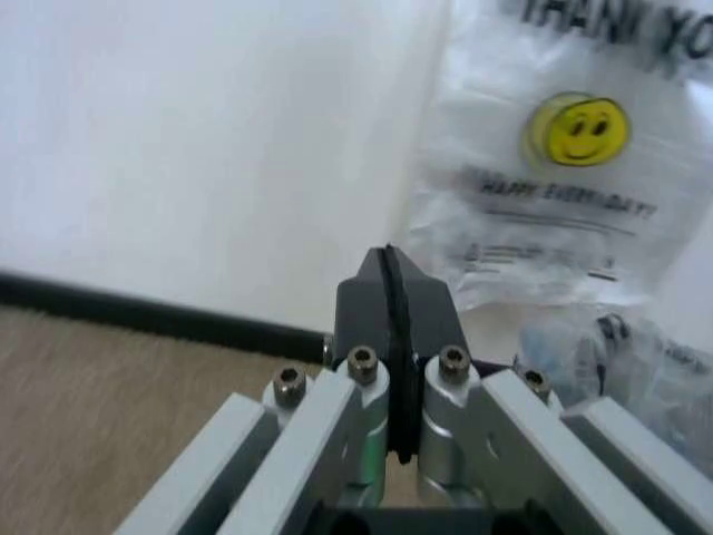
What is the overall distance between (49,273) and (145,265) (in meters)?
0.145

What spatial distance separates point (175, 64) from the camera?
394 mm

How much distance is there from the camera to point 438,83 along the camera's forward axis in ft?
1.140

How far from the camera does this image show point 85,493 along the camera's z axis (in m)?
0.411

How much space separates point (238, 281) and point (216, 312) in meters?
0.062

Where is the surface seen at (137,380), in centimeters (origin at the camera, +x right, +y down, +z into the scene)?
(-31.1, 11.9, 51.1)

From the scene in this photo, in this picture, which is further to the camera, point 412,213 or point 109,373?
point 109,373

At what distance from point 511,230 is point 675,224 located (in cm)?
19.3

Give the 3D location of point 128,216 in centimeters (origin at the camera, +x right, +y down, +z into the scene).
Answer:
(-30.3, -5.3, 47.8)

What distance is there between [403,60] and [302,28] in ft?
0.368

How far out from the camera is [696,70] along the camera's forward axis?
36.4 centimetres

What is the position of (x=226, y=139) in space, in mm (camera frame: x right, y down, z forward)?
(-155, -117, 432)

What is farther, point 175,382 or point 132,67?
point 175,382

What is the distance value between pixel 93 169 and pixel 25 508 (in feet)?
0.972

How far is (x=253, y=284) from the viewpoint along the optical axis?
20.84 inches

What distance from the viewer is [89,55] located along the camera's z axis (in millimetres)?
389

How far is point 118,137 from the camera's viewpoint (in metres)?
0.430

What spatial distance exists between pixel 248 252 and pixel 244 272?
1.09 inches

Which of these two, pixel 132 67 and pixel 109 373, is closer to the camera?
pixel 132 67

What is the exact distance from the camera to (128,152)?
43.8cm

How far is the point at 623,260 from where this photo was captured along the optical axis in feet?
1.498
